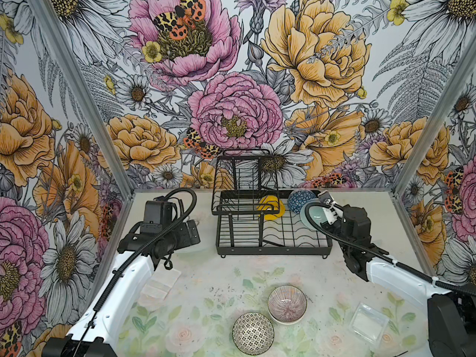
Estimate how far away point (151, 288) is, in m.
0.947
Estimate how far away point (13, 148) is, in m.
0.671
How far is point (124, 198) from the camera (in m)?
1.262
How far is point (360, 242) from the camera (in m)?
0.696
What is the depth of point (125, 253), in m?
0.545
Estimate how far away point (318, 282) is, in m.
0.969
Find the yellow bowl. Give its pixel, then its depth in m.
(270, 203), 0.838 m
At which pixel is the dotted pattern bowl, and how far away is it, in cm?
(253, 333), 84.5 cm
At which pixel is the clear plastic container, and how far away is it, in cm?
(368, 324), 87.4 cm
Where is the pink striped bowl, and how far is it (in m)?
(288, 304), 0.877 m
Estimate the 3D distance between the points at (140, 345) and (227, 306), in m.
0.278
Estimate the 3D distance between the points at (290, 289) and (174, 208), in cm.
43.8
